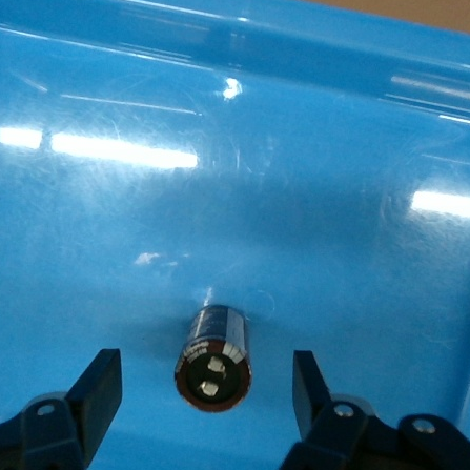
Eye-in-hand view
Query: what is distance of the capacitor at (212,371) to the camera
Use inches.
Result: approximately 6.2in
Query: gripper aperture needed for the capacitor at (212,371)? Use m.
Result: approximately 0.027m
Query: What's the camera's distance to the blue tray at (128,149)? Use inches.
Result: approximately 7.7in
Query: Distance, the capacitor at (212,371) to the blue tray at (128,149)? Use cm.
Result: approximately 10.9cm
